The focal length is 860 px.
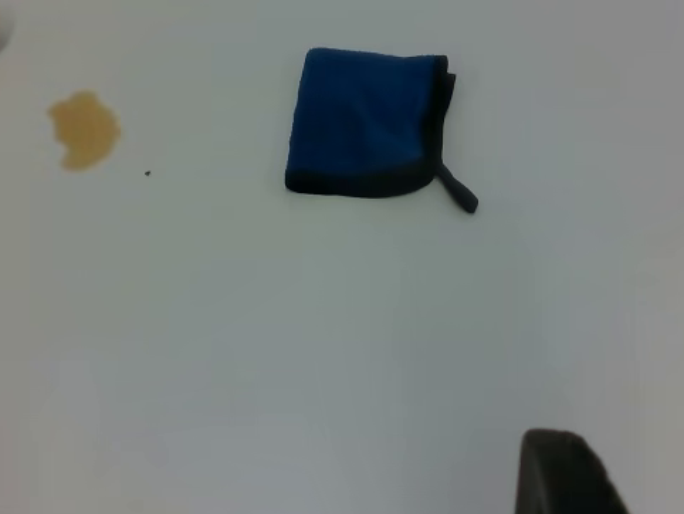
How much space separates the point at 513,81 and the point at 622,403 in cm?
25.1

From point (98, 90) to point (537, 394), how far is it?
14.73 inches

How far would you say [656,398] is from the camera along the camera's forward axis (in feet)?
1.656

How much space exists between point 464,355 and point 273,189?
0.171 metres

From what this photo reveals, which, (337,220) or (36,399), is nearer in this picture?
(36,399)

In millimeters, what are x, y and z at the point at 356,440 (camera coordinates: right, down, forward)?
(8, 104, 488)

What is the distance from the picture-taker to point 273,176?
58.7cm

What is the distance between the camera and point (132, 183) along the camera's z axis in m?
0.583

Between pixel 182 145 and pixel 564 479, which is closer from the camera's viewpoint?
pixel 564 479

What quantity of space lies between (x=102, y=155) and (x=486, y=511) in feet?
1.127

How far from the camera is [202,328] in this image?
525 mm

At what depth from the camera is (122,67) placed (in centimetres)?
64.0

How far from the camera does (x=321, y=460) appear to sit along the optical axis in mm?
482

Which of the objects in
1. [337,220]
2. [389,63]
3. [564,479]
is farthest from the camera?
[389,63]

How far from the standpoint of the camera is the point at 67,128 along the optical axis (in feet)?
1.996

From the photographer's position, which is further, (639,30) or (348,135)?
(639,30)

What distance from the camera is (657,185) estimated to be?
0.586m

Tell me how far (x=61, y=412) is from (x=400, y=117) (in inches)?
11.63

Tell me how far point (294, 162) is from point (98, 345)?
0.581 ft

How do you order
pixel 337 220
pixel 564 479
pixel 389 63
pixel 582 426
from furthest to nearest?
pixel 389 63 → pixel 337 220 → pixel 582 426 → pixel 564 479

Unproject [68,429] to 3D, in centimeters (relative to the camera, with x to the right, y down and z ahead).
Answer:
(-15.7, 9.9, 49.0)

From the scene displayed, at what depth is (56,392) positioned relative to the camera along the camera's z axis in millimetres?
501

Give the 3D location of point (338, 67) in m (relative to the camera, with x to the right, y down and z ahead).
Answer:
(-0.003, -0.136, 0.622)
